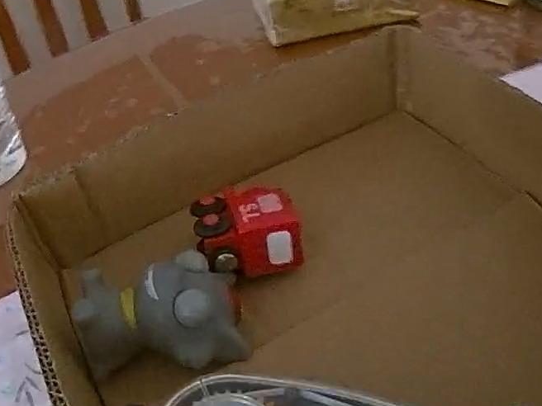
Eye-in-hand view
[request] If the image were flipped only top to bottom, which side of the grey toy animal would the red toy truck be on, right or left?
[A] right
[B] left
[reply] [A] right
[request] An arrow drawn on the photo from the grey toy animal to the red toy truck points which way horizontally, right or left?
[A] left
[B] right
[reply] [B] right
